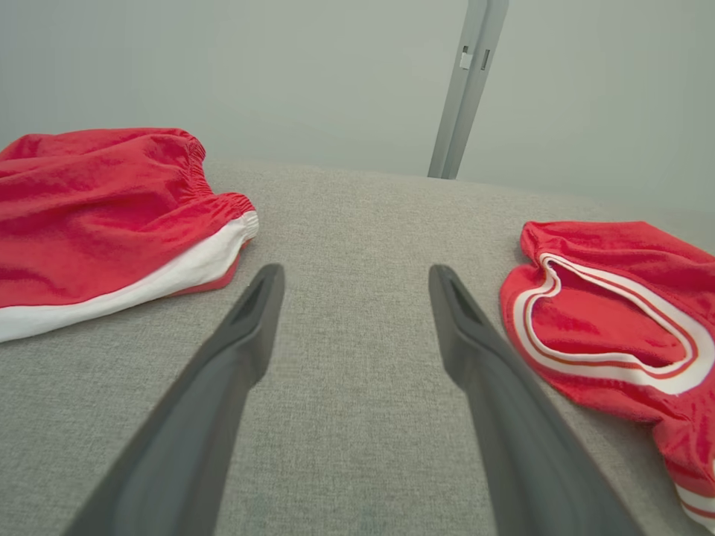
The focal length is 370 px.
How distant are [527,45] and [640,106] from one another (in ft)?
0.953

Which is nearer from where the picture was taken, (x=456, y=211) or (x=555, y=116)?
(x=456, y=211)

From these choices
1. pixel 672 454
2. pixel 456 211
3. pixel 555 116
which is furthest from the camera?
pixel 555 116

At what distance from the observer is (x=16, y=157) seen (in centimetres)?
24.7

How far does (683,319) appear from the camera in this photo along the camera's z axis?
22.7cm

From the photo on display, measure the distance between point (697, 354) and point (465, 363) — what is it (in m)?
0.213

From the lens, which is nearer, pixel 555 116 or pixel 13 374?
pixel 13 374

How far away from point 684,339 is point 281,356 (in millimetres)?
239

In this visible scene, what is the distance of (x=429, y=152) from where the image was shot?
2.435 feet

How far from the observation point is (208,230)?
23.4 cm

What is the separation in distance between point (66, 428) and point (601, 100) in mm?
907

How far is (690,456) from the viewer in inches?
6.43

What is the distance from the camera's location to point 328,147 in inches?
28.04

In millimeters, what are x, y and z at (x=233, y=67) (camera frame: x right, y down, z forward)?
(-211, -342, 597)

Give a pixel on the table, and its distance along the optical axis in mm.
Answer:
(345,348), 217 mm

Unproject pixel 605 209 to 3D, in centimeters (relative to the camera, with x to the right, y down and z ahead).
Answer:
(29.0, -6.8, 42.7)

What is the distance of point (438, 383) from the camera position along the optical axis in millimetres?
208

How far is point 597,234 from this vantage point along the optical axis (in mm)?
295

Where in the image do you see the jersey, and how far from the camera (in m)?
(649, 336), 0.222 m
